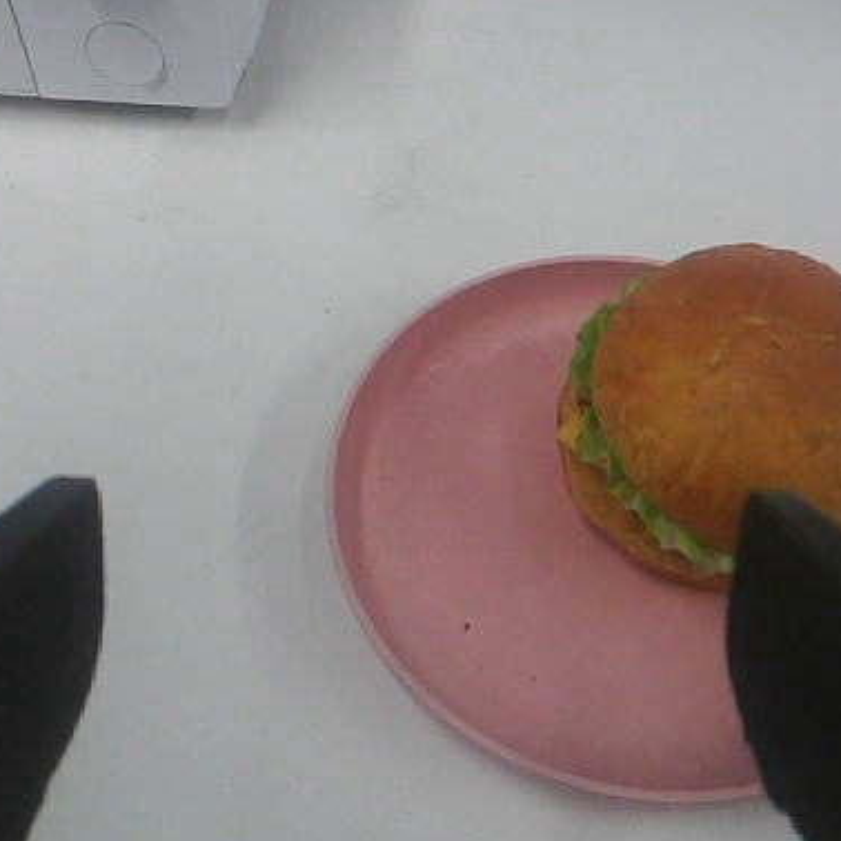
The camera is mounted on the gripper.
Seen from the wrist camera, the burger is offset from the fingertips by four inches to the right.
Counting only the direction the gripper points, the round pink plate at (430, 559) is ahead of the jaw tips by nine inches.
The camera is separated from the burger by twelve inches.
